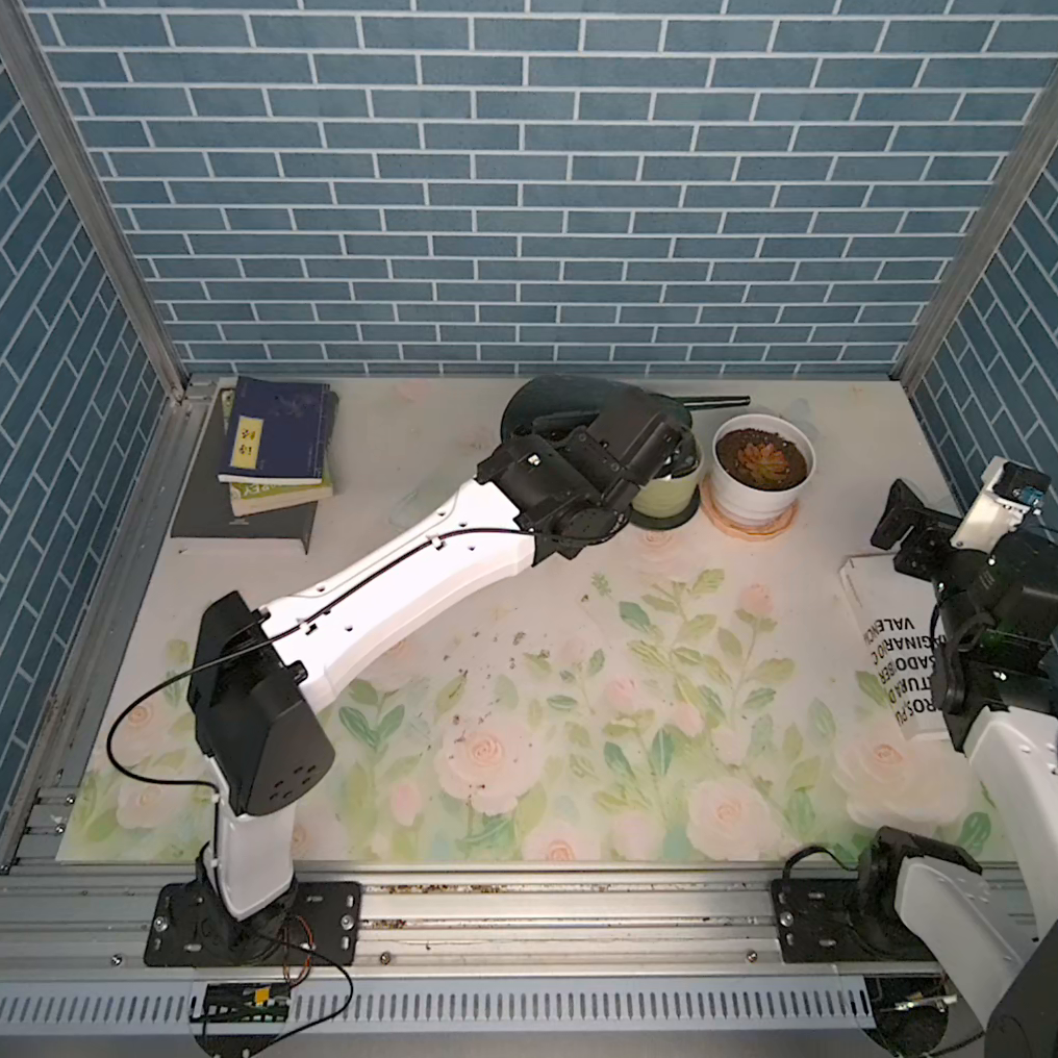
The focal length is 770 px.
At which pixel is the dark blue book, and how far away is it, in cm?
(262, 407), 108.7 cm
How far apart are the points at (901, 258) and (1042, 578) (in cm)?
65.0
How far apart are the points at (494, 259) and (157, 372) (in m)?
0.572
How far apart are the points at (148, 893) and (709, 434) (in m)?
0.819
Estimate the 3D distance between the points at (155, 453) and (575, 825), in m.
0.829
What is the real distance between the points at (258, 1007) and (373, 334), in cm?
85.8
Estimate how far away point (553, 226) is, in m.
1.050
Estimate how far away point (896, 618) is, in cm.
92.5
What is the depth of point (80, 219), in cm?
100.8
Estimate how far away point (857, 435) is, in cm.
118.1
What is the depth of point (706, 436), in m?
1.010
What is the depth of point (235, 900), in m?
0.610
